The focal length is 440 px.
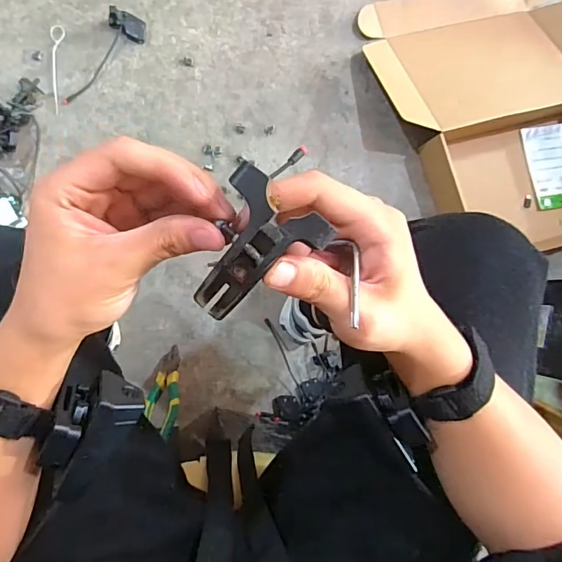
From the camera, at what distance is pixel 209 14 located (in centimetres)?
84.9

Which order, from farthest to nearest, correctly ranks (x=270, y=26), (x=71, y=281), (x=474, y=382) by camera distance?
(x=270, y=26) → (x=474, y=382) → (x=71, y=281)

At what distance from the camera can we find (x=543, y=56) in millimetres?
976

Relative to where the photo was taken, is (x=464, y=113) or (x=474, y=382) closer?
(x=474, y=382)

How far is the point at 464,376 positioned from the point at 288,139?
704 millimetres

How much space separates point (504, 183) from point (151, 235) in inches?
38.16

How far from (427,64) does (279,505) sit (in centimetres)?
89.6

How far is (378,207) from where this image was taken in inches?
8.37

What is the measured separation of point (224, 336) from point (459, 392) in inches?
23.79

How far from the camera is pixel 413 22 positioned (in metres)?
0.958

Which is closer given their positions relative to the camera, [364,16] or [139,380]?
[139,380]

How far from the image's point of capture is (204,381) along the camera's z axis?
2.736ft

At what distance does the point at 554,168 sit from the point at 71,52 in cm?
105.1

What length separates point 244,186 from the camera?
18.1cm

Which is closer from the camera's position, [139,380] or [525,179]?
[139,380]

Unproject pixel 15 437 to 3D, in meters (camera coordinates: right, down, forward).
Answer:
(-0.147, 0.085, 0.233)

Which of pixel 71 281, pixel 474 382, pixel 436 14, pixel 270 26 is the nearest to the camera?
pixel 71 281

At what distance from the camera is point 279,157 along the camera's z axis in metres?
0.882

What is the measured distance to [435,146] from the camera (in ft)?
2.894

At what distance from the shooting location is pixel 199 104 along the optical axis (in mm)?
844

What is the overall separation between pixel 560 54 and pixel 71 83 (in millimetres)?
1030

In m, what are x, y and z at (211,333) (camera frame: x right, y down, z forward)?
(-0.136, 0.095, 0.828)

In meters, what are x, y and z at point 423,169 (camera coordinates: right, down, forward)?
(0.285, -0.234, 0.917)
